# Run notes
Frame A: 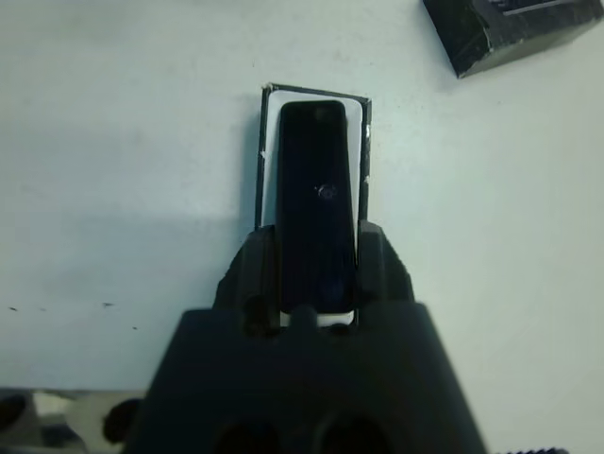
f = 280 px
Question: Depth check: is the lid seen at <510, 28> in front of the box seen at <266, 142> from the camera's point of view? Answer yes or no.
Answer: no

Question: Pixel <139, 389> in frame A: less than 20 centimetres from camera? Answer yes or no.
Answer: yes

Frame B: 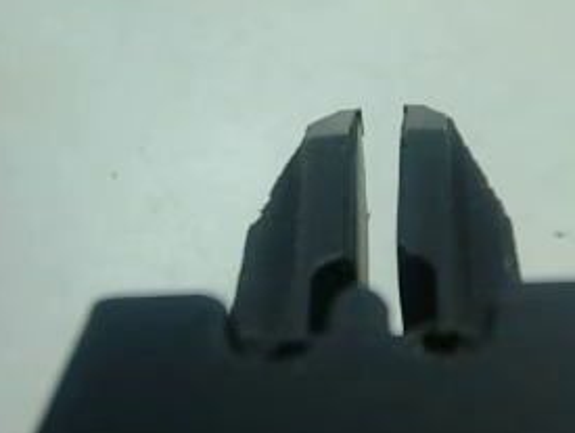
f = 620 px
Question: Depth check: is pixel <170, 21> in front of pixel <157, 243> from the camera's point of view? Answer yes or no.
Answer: no

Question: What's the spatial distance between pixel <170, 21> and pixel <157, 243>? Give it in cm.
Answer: 10.3

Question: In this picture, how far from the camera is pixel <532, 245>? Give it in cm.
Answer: 18.2

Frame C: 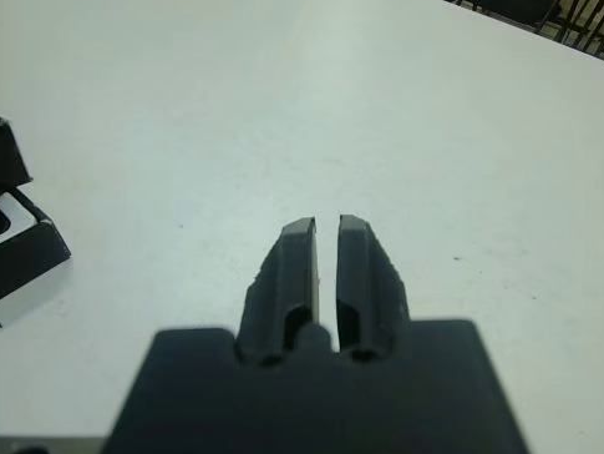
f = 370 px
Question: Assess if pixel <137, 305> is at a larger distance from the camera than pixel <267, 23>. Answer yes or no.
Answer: no

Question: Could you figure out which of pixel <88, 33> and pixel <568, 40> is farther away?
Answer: pixel <568, 40>

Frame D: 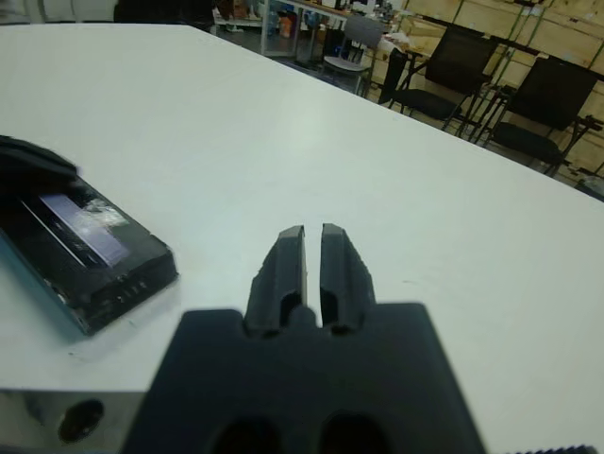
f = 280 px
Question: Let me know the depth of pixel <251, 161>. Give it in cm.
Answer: 30.7

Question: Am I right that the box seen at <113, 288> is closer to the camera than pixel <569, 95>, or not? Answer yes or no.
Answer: yes

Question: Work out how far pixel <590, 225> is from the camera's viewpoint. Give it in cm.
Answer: 36.2

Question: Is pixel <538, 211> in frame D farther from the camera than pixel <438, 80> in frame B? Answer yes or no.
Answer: yes

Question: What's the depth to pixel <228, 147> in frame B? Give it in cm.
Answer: 19.8

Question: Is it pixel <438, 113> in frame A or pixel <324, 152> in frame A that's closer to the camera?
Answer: pixel <324, 152> in frame A

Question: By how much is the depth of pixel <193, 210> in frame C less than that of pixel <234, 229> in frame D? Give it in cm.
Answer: 3.6

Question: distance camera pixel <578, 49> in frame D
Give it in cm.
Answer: 211.5

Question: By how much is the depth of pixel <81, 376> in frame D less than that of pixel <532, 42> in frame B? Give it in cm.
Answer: 12.4

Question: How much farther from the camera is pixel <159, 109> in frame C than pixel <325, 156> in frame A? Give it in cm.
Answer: 13.5

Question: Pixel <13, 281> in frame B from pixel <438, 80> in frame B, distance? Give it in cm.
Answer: 15.4

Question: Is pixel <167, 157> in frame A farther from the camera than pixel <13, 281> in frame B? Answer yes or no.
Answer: no

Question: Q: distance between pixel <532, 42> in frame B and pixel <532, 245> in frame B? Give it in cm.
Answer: 11.4

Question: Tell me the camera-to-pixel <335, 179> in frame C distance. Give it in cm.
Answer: 21.5

